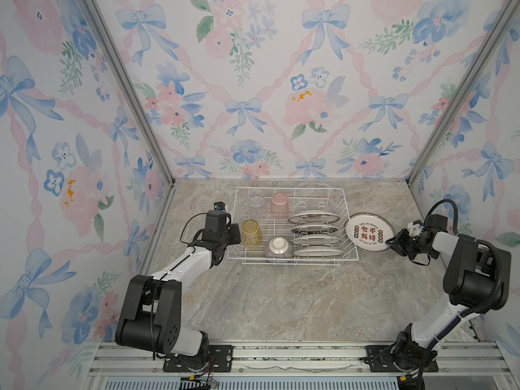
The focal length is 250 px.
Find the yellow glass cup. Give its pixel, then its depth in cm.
(252, 236), 92.5 cm
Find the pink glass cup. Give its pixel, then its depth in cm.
(282, 208), 101.8 cm
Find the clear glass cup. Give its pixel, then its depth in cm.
(258, 199), 101.8 cm
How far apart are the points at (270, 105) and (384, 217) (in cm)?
66.7
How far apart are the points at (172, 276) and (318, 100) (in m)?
0.80
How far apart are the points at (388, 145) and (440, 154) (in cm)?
20.8
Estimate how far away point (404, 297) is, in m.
0.88
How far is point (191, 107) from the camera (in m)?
0.98
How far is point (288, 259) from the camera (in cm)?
92.0
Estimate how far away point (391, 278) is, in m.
0.92
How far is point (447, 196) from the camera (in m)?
1.01
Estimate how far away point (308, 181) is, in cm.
122.8
